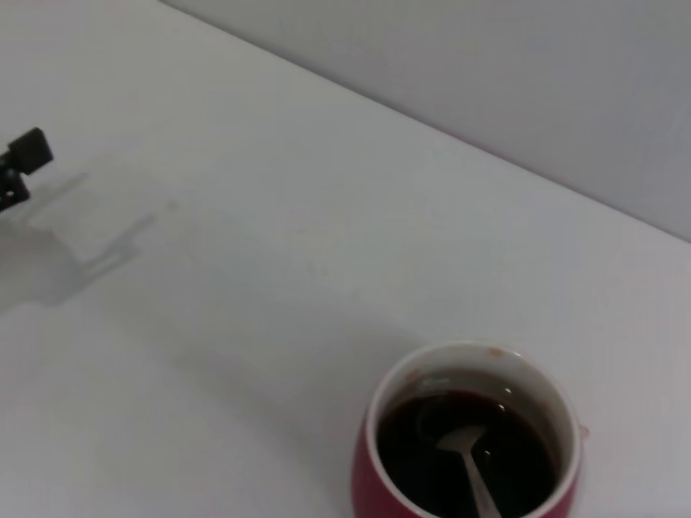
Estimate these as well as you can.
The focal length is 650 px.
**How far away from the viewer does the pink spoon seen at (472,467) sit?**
approx. 27.5 cm

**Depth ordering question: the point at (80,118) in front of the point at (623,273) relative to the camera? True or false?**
false

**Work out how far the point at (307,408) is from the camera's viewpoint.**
approx. 34.3 cm

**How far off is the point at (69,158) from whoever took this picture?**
approx. 47.0 cm

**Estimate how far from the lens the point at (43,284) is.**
approx. 39.9 cm

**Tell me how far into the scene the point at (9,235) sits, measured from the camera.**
approx. 42.4 cm

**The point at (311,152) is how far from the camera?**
approx. 47.0 cm

